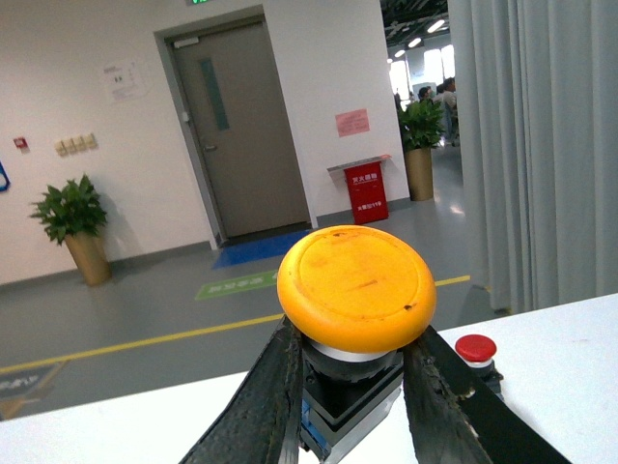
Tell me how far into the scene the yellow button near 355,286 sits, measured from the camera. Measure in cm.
8.4 cm.

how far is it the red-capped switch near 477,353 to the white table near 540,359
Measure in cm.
14.2 cm.

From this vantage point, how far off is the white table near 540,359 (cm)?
45.2 cm.

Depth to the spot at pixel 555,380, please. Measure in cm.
41.5 cm.

